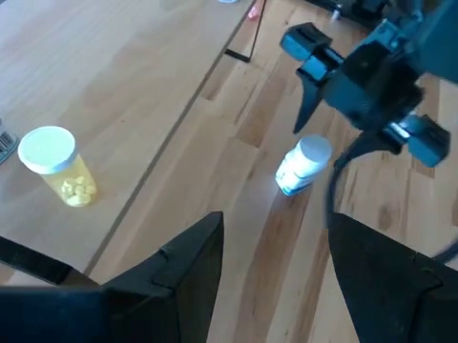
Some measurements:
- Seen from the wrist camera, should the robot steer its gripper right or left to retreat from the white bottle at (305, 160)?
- left
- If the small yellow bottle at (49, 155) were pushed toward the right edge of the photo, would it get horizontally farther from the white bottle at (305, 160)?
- no
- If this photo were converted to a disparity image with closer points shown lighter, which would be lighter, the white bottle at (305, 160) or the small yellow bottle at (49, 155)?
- the small yellow bottle
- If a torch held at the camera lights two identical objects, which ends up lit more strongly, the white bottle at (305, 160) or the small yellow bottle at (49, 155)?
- the small yellow bottle
